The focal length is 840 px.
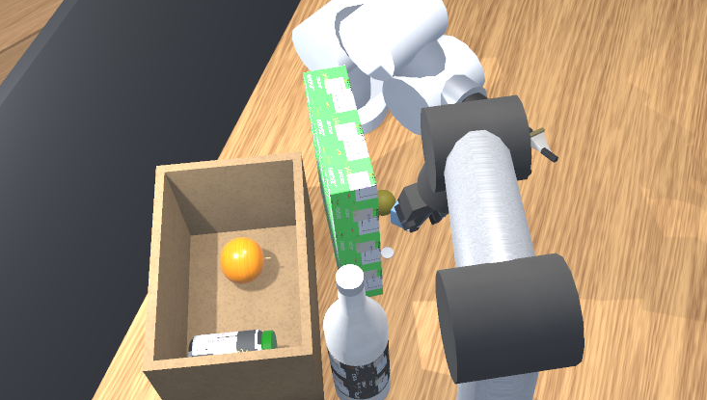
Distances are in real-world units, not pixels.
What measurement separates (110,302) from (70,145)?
360mm

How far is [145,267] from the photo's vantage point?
5.280 ft

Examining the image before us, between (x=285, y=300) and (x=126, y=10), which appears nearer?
(x=285, y=300)

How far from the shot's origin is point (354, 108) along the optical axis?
105.1cm

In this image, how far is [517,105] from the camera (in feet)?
2.605

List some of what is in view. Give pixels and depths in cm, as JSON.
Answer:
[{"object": "box", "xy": [345, 173], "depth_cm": 99.5}, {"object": "bottle", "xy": [357, 343], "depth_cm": 95.7}, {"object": "ball", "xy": [385, 201], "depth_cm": 125.9}]

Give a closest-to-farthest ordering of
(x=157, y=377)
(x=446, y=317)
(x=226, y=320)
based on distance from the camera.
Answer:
(x=446, y=317) < (x=157, y=377) < (x=226, y=320)

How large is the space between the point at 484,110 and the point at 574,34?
76.7 cm

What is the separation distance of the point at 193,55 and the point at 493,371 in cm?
113.6

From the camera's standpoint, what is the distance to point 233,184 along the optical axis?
46.59 inches

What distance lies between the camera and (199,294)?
1.227m

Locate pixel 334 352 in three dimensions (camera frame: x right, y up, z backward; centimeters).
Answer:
(-2.3, -17.9, -98.6)

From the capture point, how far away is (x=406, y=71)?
1.162 m

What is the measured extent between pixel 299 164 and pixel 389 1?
0.819 ft

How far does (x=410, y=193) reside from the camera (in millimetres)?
961

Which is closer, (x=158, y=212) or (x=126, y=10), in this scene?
(x=158, y=212)

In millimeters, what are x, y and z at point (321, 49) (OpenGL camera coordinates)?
(-47, 221, -1227)

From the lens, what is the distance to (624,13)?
1501mm
